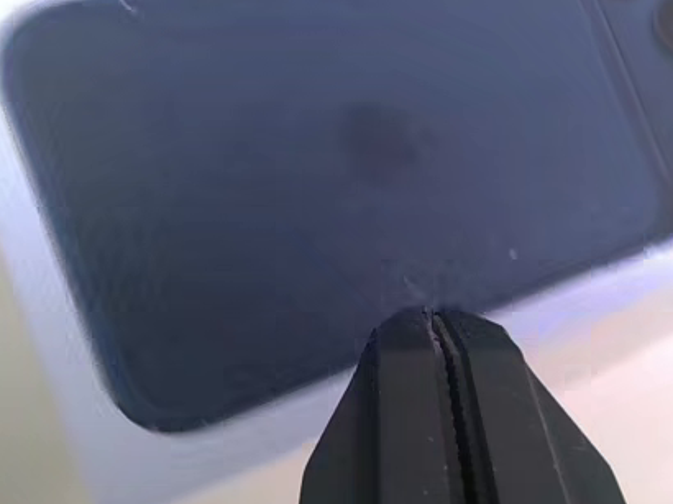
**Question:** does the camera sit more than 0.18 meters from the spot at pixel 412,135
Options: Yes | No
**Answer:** No

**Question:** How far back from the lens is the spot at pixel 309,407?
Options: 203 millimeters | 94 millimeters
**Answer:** 94 millimeters

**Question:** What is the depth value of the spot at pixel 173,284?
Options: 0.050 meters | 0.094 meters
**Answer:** 0.094 meters

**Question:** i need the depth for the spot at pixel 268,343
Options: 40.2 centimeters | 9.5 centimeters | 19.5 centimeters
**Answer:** 9.5 centimeters

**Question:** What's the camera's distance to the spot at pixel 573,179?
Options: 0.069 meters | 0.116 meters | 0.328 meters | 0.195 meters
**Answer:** 0.116 meters

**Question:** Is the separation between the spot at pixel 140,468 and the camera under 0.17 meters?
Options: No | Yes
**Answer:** Yes

